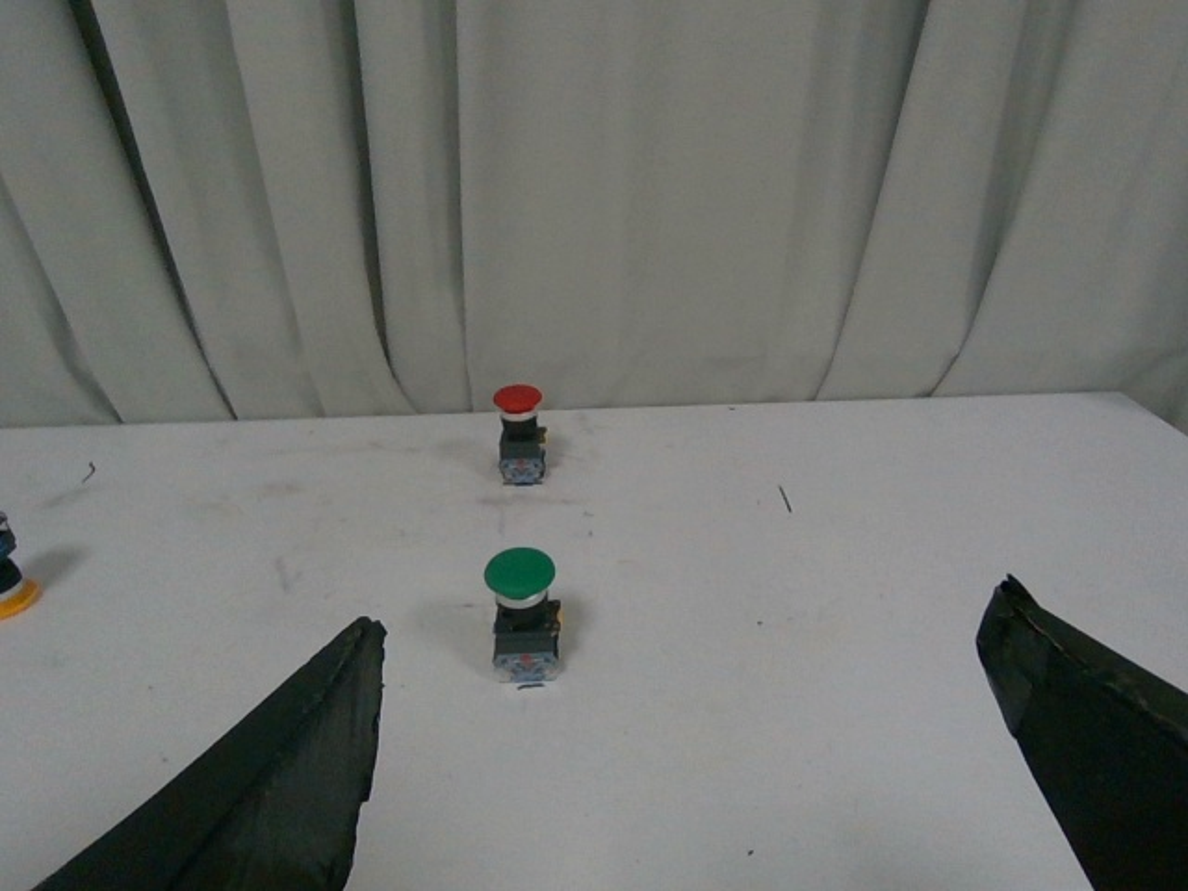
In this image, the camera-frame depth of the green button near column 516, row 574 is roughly 40.1 centimetres.
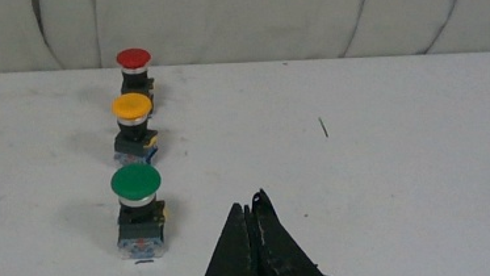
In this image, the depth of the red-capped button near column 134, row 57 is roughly 58.4 centimetres.
